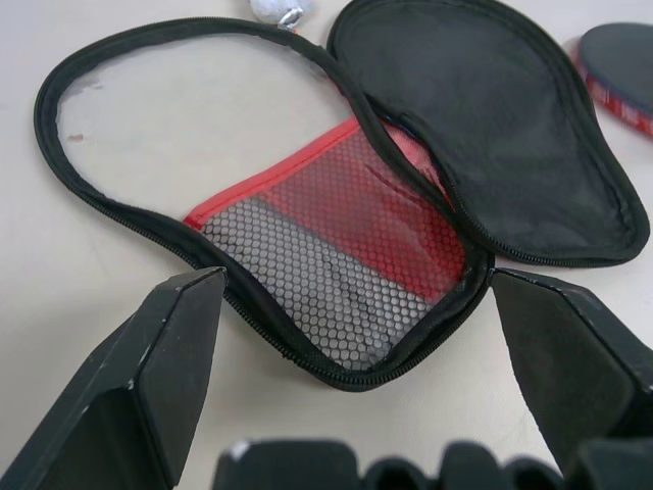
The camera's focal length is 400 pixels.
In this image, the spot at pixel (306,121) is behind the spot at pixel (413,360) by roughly 7 centimetres.
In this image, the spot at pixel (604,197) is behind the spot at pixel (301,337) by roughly 7 centimetres.
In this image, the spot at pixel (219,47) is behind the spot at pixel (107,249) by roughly 7 centimetres.
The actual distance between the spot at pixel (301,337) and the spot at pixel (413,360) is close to 4 centimetres.
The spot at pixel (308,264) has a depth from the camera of 16 centimetres.
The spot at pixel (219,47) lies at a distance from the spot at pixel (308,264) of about 14 centimetres.
